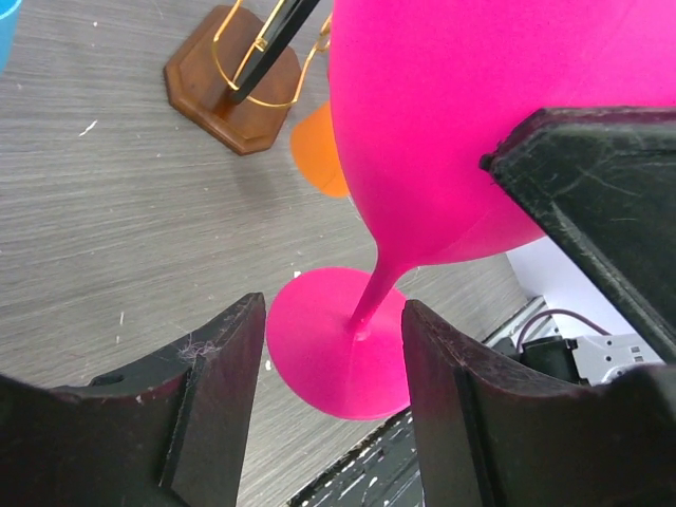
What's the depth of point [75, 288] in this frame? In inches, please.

12.4

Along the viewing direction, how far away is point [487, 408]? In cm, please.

6.5

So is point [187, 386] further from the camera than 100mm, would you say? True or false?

false

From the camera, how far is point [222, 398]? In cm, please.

9.4

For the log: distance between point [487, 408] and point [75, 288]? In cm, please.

33.7

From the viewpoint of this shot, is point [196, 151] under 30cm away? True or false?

false

